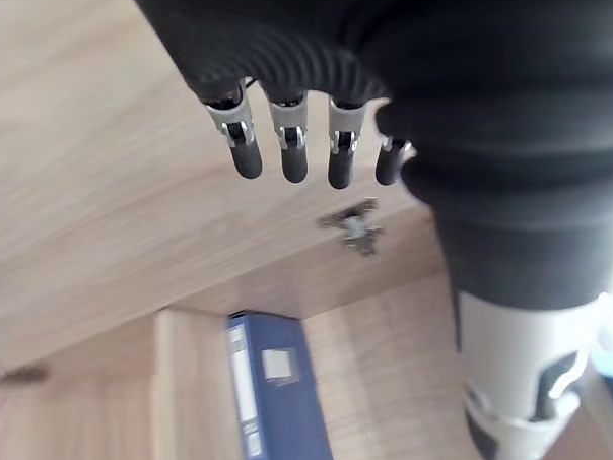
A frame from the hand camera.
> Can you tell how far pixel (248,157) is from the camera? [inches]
Around 6.6 inches.
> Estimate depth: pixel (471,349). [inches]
Around 3.1 inches.
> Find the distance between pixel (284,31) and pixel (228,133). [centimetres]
Around 8.2 centimetres.
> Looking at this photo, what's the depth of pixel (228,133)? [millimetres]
Around 148 millimetres.
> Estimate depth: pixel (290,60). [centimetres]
Around 7.9 centimetres.
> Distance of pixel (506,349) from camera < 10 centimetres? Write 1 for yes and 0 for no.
1
